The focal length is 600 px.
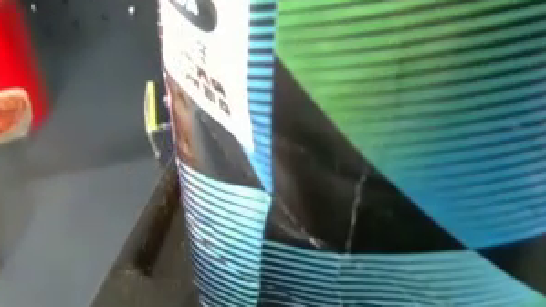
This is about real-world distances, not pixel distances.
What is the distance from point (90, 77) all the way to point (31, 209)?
0.424 ft

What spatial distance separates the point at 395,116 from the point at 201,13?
0.66 inches

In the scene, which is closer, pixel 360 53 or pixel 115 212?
pixel 360 53

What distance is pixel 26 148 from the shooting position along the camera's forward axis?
1.449 feet

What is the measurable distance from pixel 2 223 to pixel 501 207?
15.76 inches

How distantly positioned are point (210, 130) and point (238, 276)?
17 millimetres

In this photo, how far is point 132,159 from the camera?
1.375ft

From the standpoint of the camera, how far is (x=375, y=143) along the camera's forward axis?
0.05 m

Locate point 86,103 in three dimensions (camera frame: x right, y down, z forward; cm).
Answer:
(-14.1, -3.9, 46.7)

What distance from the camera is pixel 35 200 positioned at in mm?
407

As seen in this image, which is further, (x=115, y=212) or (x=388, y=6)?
(x=115, y=212)

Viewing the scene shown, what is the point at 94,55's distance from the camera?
1.660 ft

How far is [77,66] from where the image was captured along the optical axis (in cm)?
49.9

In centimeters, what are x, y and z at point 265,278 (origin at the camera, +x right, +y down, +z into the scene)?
(-0.1, 1.2, 6.0)

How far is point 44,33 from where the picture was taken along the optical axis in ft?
1.72

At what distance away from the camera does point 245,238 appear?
2.28 inches

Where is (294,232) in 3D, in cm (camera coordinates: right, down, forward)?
(0.2, 0.7, 5.5)

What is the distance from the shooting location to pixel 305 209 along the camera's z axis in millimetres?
52
